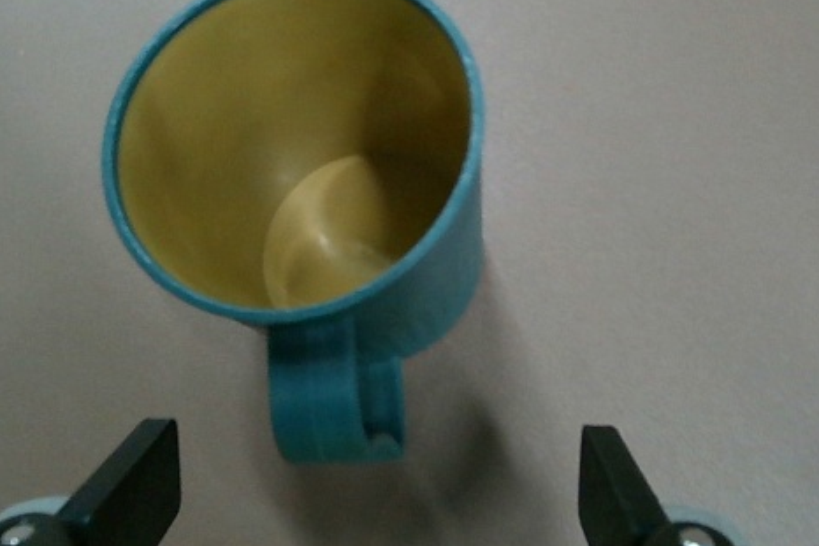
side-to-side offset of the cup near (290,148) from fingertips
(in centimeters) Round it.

left: 3cm

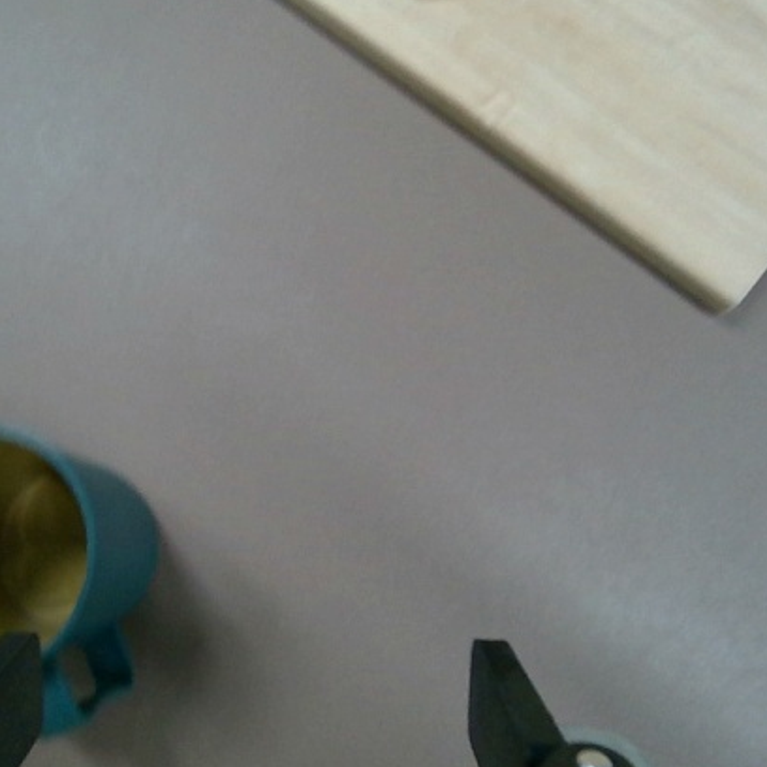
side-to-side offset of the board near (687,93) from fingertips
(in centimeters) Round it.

right: 19cm

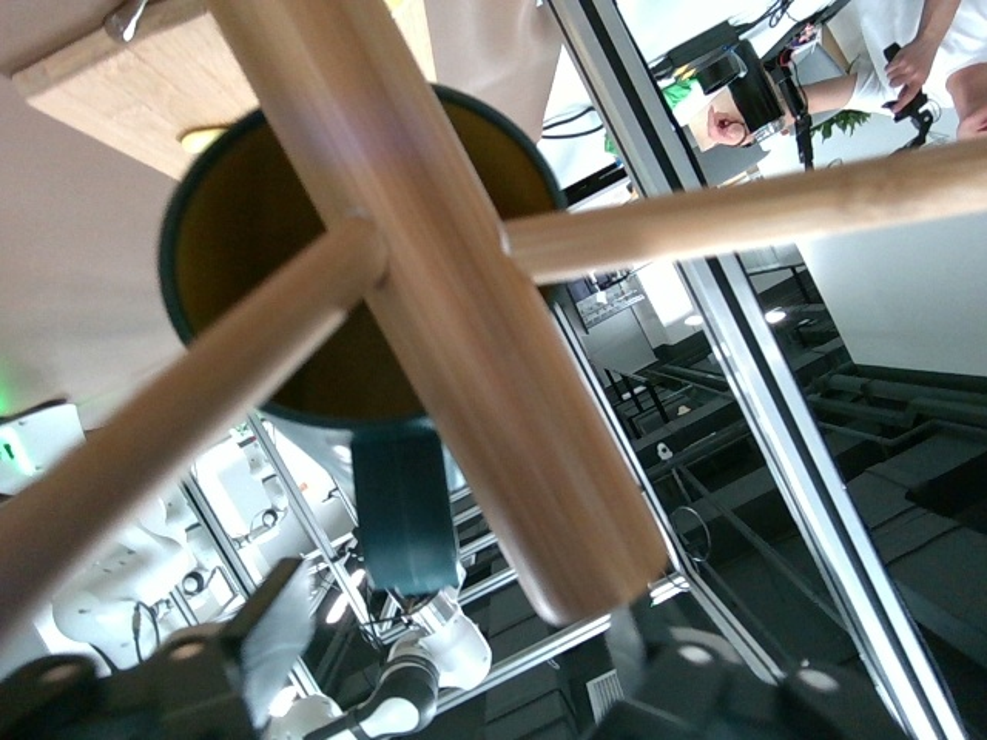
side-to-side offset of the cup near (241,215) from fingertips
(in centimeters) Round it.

left: 5cm

